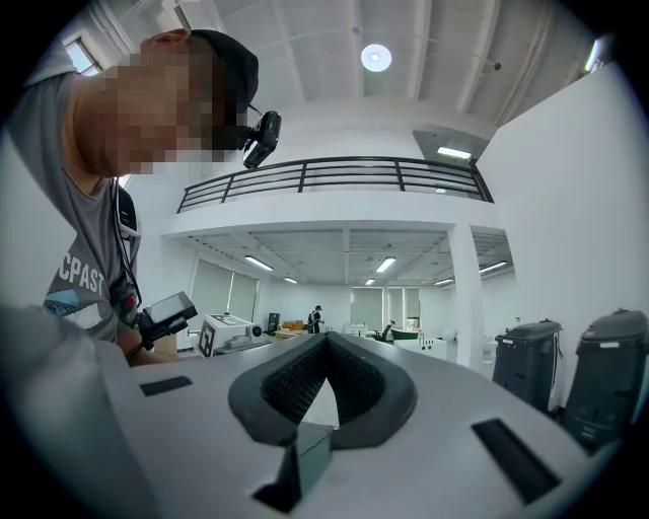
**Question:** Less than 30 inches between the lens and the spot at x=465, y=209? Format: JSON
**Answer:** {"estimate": false}

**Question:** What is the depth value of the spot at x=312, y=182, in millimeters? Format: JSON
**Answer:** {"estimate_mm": 2280}

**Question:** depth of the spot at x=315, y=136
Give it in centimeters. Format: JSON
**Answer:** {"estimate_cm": 273.4}

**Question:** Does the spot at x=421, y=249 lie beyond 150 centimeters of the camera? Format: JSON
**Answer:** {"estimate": true}

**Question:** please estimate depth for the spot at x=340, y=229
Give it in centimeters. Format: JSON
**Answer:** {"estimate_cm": 246.1}

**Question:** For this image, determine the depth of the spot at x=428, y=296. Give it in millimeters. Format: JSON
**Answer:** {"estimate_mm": 6426}

